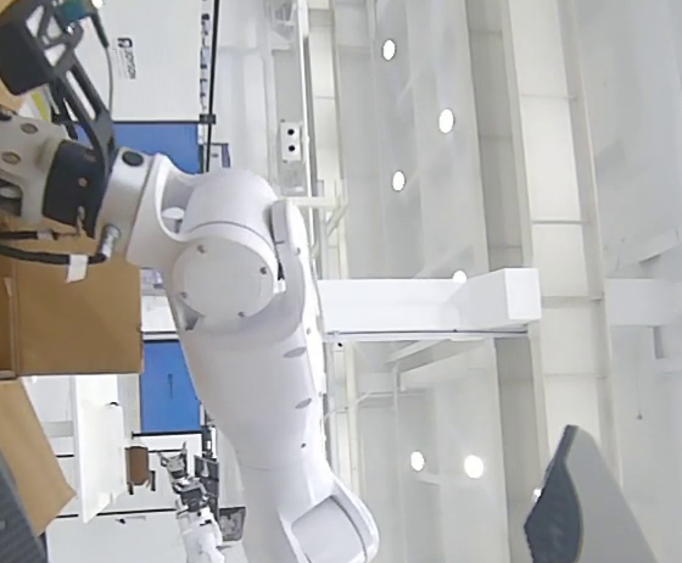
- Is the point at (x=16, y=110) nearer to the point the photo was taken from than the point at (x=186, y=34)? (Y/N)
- Y
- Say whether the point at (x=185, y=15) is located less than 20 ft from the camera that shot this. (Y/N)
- Y
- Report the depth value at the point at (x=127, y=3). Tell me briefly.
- Around 10.3 ft.
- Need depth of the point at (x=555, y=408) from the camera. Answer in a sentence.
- It's about 17.8 ft away.
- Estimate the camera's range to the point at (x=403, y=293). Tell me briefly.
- Around 19.3 ft.
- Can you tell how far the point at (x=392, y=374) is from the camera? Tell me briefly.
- 23.1 ft or so.
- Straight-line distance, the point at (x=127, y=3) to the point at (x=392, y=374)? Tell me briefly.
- approx 16.3 ft
